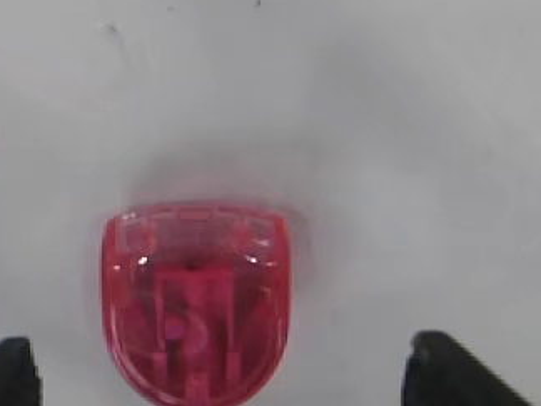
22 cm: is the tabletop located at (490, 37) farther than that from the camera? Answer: nope
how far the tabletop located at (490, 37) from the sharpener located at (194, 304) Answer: ~7.6 cm
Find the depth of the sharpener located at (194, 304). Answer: ~15.7 cm
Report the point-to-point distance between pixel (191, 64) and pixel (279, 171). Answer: ~2.8 cm
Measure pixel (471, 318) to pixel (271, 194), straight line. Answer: ~5.1 cm
